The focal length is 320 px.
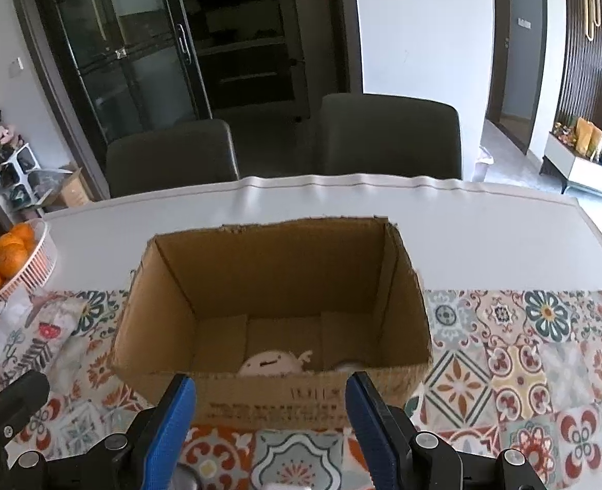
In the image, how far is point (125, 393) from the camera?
12.67 inches

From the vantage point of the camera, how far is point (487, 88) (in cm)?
116.0

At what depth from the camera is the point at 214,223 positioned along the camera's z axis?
557 mm

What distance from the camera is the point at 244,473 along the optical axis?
252 mm

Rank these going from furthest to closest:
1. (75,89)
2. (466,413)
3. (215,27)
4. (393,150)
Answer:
1. (215,27)
2. (75,89)
3. (393,150)
4. (466,413)

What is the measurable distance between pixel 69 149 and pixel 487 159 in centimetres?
245.8

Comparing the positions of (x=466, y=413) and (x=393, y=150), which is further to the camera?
(x=393, y=150)

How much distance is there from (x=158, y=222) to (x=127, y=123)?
4.260ft

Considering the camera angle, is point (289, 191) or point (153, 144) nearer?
point (289, 191)

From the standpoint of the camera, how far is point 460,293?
40.2 centimetres

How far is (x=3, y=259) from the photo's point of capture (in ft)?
1.293

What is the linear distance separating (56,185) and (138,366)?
1756 mm

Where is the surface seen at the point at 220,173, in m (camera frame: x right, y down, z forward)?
(-0.175, -0.164, 0.685)

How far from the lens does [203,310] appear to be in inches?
14.54

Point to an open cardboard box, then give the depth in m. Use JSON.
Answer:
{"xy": [264, 396], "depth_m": 0.204}

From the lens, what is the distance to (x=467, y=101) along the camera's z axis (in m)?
1.227

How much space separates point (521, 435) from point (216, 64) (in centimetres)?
353.6

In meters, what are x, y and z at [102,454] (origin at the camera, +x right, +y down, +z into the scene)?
(-0.051, 0.052, 0.056)
